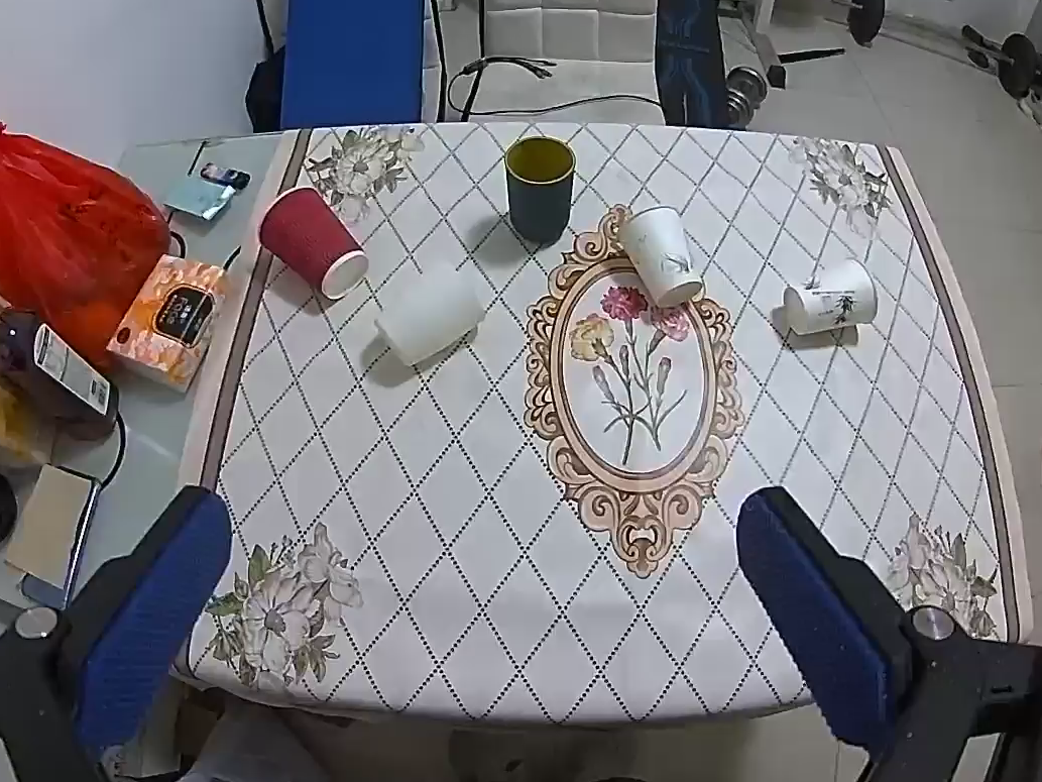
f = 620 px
Vertical direction only, in the image: which way is the orange box @ (174,320) from the dark green cup @ (539,189), up or down?
Down
Holding the camera still, in which sideways direction must the brown bottle be moved to be centred in the image?
Right
right or left: where does the dark green cup @ (539,189) have to go to get to the red cup @ (312,256)?
Left
